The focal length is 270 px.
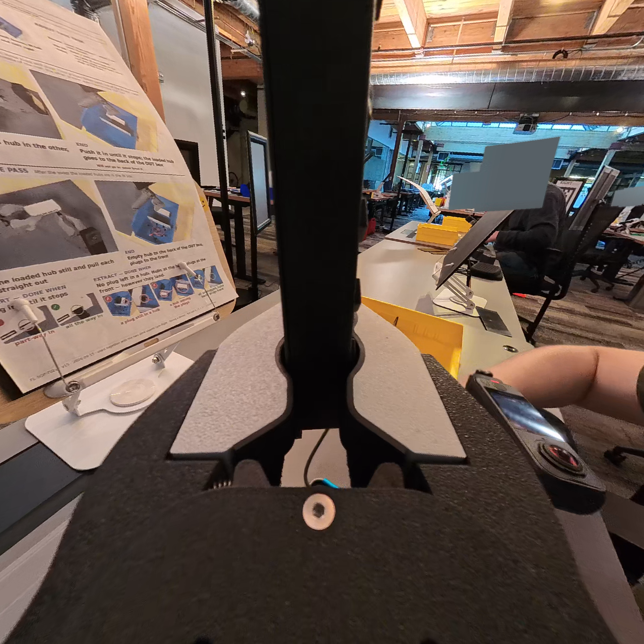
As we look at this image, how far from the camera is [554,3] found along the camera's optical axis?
3.795m

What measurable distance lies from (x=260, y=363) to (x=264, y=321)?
0.025 m

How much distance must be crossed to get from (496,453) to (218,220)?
3420mm

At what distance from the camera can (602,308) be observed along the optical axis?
3.168 metres

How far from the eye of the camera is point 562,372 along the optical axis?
417 millimetres

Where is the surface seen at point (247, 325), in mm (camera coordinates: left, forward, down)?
(29, 106, 1)

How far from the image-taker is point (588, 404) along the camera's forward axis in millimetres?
439

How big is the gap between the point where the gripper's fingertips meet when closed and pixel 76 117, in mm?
392

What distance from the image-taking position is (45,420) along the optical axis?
387 millimetres

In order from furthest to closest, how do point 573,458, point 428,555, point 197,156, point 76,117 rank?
point 197,156 → point 76,117 → point 573,458 → point 428,555

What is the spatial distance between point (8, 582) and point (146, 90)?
10.336 feet

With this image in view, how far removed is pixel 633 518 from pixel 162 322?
82.3 centimetres

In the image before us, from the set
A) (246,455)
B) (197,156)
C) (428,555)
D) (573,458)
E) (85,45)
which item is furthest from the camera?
(197,156)

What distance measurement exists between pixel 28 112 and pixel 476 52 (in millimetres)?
6565

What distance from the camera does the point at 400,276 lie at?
1.263 metres

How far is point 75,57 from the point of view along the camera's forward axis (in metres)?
0.331

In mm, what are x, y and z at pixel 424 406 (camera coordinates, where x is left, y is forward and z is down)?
(-28, 75, 23)

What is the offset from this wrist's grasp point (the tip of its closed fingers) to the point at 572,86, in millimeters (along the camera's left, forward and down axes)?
(-4006, 4172, -3761)

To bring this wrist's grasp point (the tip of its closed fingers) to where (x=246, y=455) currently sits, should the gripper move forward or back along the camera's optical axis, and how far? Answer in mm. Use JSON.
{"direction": "back", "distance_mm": 79}

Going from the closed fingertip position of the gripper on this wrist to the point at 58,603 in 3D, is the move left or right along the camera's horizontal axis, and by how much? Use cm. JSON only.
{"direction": "left", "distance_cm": 4.0}

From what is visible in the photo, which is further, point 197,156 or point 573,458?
point 197,156

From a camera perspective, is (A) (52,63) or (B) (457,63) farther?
(B) (457,63)

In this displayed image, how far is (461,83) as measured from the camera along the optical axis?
4920 mm

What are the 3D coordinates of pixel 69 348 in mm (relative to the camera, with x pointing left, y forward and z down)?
(262, 281, 28)

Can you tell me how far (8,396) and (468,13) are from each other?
676.9cm

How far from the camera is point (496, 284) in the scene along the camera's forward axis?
131.4cm
